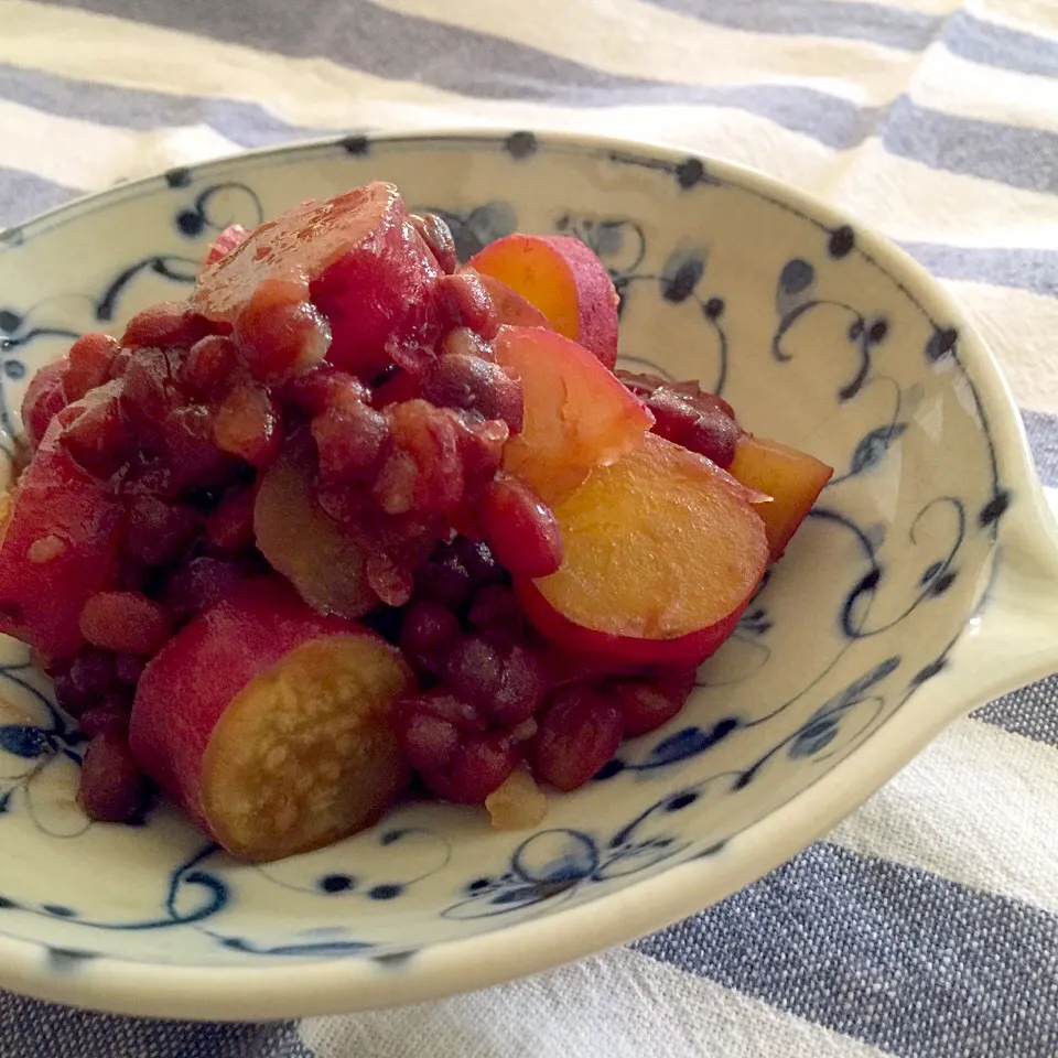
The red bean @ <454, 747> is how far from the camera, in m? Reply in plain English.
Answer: It's about 0.154 m away.
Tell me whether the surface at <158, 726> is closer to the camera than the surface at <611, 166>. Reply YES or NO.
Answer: YES
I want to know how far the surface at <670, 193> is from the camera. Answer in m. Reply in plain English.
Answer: 0.199 m, roughly.
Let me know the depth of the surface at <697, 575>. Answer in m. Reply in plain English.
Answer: Approximately 0.160 m.
